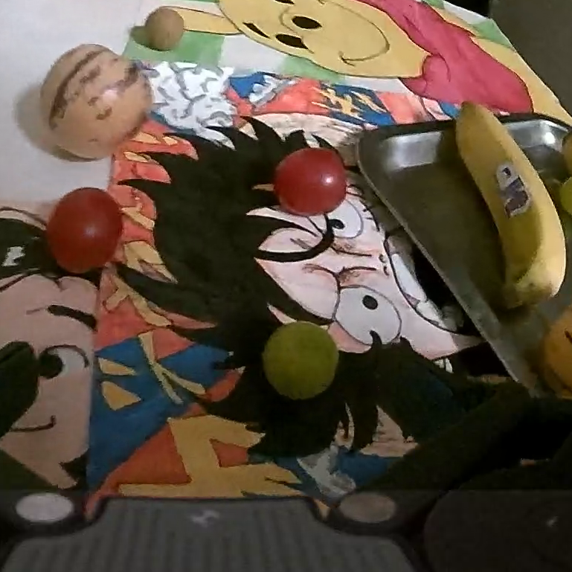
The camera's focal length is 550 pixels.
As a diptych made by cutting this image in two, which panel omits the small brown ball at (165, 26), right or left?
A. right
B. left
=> A
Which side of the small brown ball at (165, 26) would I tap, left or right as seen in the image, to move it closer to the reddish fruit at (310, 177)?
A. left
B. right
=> A
